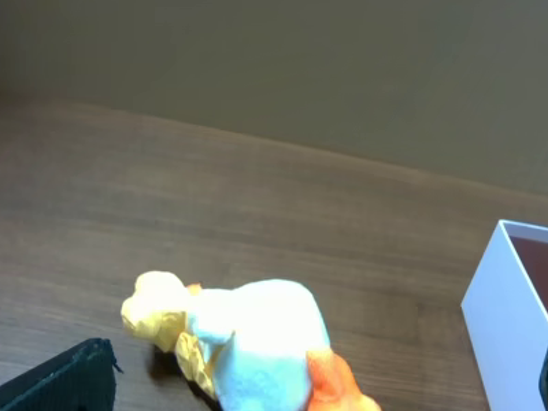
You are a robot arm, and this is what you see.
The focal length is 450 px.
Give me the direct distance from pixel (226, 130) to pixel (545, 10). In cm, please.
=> 43.4 cm
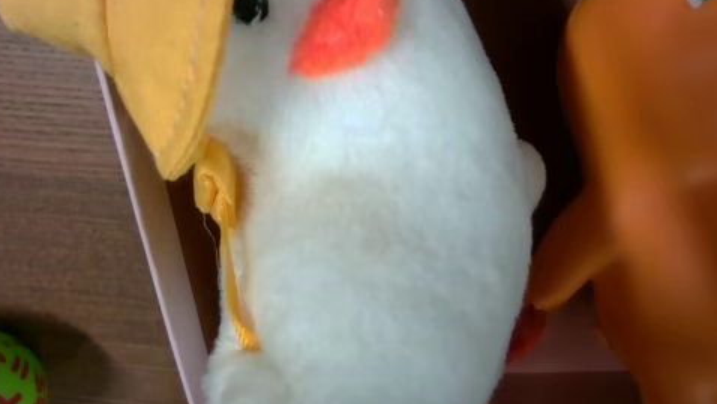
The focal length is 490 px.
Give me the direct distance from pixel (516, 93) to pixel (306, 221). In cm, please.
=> 13.0 cm
